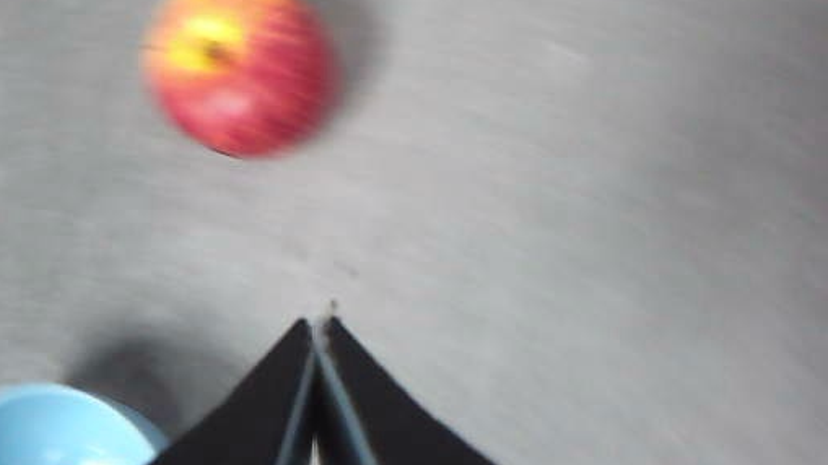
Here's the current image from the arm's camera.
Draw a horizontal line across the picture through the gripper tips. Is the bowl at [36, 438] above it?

No

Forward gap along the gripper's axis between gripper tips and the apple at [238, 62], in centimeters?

16.6 cm

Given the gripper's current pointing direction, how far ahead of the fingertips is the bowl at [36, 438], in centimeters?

14.6 cm

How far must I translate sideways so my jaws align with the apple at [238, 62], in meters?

0.031 m to the left

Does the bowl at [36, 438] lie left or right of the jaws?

Left

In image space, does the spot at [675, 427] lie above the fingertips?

No

